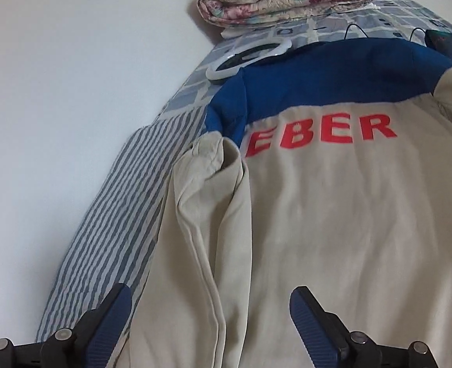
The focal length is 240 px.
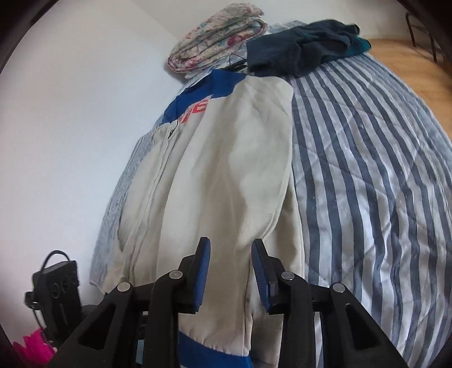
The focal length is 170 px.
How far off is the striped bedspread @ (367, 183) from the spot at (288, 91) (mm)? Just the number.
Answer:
225
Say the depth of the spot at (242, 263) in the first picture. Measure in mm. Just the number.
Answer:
206
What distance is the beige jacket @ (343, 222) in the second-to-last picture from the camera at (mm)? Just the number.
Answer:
200
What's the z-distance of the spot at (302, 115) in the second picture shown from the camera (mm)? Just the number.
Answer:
244
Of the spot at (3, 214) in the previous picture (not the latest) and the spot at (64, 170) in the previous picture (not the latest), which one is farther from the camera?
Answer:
spot at (64, 170) in the previous picture (not the latest)
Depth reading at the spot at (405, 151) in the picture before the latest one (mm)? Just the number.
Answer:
212
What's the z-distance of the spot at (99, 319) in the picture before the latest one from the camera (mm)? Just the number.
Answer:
70
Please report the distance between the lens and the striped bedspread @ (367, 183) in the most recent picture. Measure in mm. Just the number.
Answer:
143
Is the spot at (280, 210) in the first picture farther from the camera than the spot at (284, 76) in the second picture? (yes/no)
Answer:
no
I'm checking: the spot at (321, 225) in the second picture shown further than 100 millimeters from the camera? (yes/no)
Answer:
yes
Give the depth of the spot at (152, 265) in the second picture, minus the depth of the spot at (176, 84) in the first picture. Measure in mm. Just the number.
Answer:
-545
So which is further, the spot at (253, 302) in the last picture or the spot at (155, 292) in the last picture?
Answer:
spot at (253, 302) in the last picture
